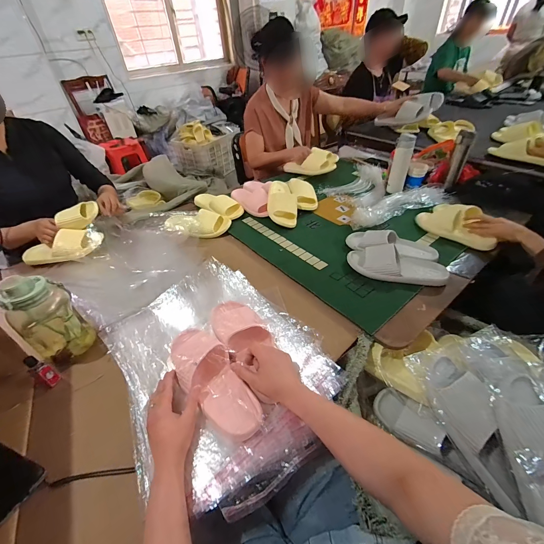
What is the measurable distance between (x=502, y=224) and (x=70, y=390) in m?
1.189

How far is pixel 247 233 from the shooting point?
97.3 centimetres

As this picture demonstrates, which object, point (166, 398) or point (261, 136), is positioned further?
point (261, 136)

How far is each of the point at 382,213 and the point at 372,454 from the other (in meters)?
0.773

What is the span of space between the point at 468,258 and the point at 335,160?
2.482 ft

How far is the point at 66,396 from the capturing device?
0.552m

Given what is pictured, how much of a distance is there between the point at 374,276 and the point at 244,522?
60.4 centimetres

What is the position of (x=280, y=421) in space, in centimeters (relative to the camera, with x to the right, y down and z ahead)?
(1.5, 26.8, 48.6)

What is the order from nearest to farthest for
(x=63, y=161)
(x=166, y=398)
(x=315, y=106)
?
(x=166, y=398)
(x=63, y=161)
(x=315, y=106)

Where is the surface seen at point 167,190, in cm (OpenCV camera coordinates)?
(-47.5, -36.8, 123.2)

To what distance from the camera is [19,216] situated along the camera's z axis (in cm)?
96.6

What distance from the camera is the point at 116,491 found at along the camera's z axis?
46.4cm

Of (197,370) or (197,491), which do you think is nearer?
(197,491)

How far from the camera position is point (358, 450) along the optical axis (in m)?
0.404

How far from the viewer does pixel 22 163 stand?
0.933m

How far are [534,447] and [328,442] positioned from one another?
12.05 inches

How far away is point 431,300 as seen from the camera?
689 millimetres

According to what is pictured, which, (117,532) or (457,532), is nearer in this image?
(457,532)

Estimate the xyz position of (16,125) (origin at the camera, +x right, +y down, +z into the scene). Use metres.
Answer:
(-0.856, -0.491, 0.911)

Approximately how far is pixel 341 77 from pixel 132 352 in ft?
7.593

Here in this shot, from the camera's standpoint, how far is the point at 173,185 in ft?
3.995

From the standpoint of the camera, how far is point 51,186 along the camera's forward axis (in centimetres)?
102.7

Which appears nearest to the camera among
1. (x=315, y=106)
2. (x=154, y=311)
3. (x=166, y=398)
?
(x=166, y=398)
